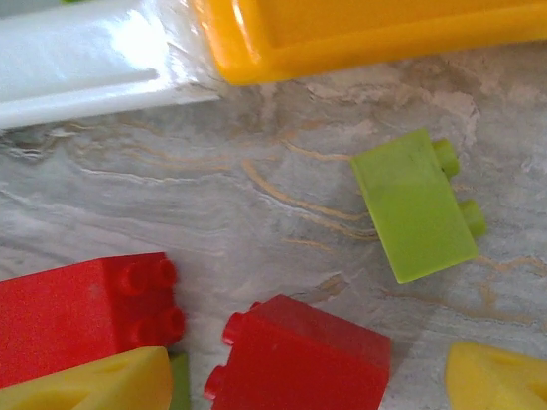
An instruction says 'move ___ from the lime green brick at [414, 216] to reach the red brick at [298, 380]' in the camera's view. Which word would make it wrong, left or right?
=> right
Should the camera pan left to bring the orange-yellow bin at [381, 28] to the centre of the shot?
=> no
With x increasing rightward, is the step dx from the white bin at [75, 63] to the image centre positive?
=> yes
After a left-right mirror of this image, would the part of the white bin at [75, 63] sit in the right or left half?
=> right
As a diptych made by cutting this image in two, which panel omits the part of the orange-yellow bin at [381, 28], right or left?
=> left
